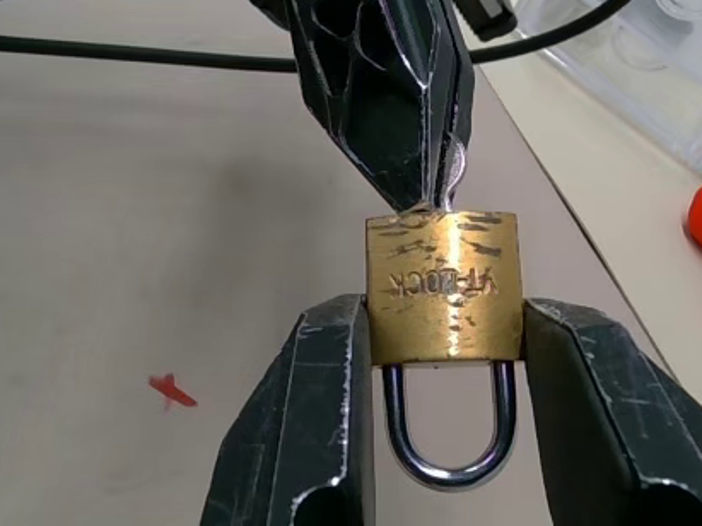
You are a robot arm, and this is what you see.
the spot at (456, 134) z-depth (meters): 0.120
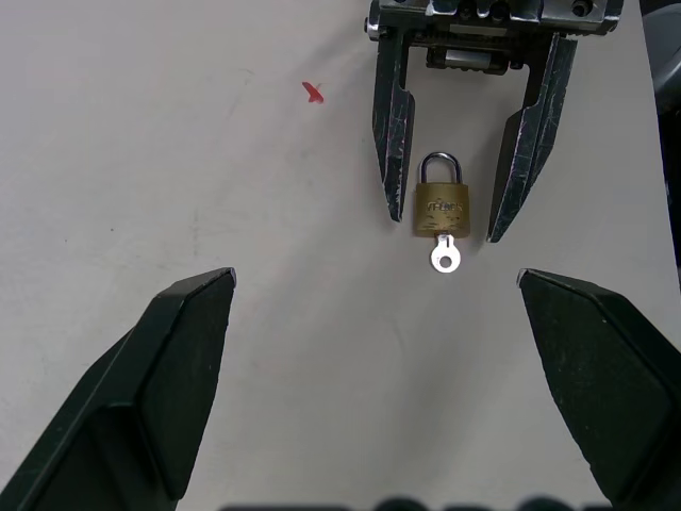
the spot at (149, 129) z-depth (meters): 0.209
